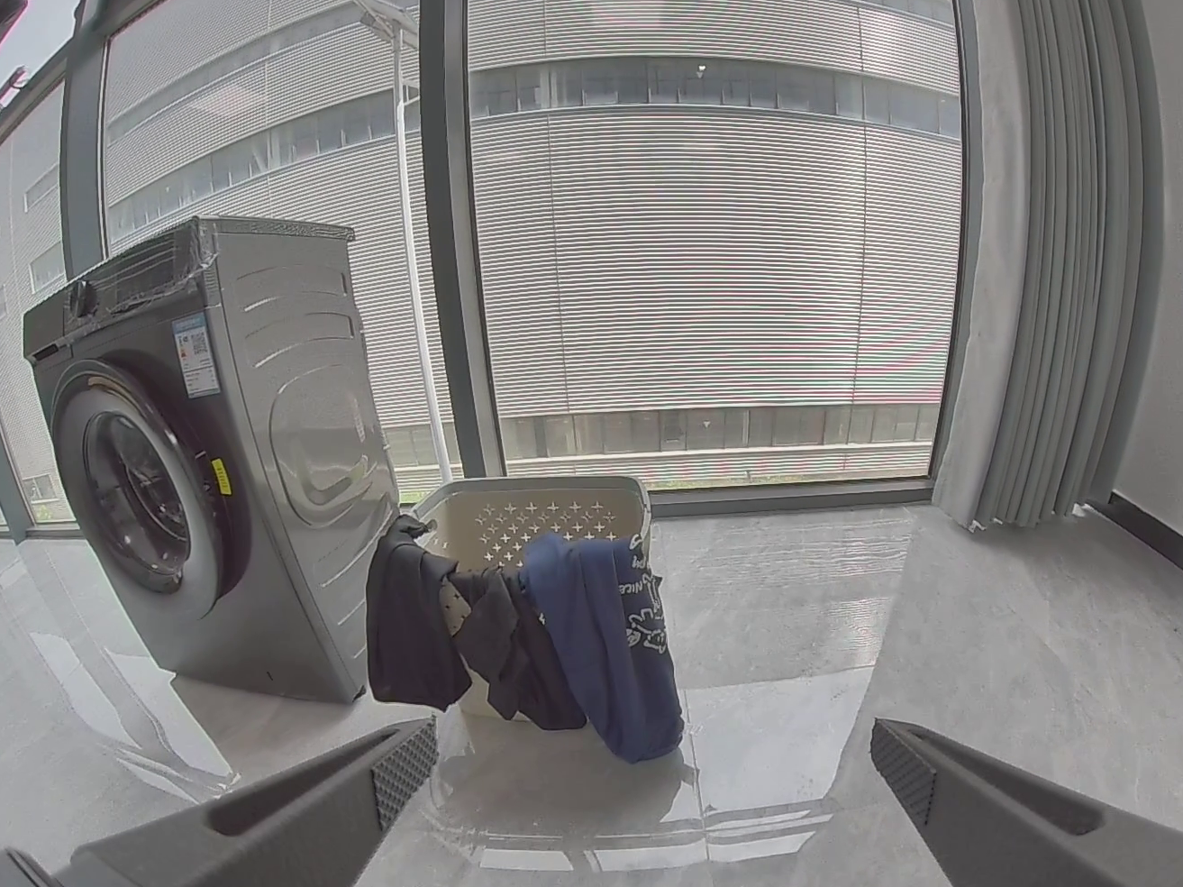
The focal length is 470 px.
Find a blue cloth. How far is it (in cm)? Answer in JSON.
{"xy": [596, 592], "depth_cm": 56.9}
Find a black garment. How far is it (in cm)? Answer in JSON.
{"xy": [505, 641], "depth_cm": 56.7}
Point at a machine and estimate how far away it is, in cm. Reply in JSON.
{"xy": [235, 540], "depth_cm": 58.3}
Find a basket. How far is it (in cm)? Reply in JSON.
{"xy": [481, 520], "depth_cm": 84.3}
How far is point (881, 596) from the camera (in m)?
1.014
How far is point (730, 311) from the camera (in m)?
1.257
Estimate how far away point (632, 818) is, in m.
0.585
